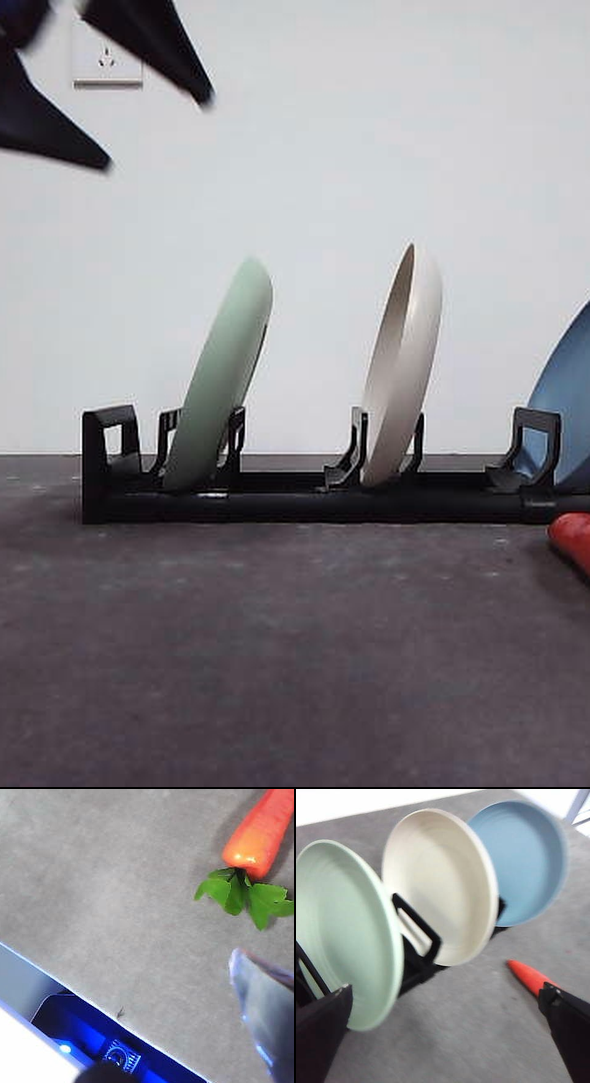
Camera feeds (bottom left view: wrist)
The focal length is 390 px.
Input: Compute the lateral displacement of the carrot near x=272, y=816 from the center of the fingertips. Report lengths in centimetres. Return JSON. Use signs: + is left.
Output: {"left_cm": -15}
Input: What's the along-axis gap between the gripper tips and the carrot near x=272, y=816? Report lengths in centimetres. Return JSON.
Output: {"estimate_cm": 21}
